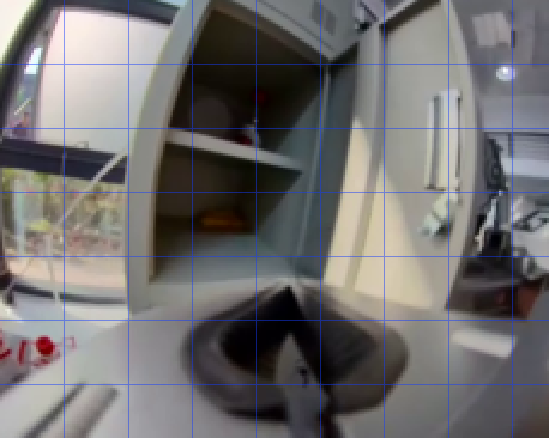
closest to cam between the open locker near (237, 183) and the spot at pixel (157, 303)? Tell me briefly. Closer: the spot at pixel (157, 303)
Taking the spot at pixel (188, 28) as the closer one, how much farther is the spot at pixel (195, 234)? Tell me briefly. Something like 30.7 centimeters.
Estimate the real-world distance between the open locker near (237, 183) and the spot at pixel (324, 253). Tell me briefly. Close to 41.2 centimeters.
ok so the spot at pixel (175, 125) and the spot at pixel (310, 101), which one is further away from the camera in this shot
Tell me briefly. The spot at pixel (175, 125), I'd say.
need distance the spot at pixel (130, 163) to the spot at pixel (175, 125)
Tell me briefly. About 38.5 centimeters apart.
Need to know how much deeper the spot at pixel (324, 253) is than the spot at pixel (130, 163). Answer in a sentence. That's about 14.4 centimeters.
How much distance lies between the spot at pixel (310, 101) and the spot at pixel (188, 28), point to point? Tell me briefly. Best guess: 27.3 centimeters.
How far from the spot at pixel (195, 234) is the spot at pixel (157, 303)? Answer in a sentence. It comes to 24.9 centimeters.
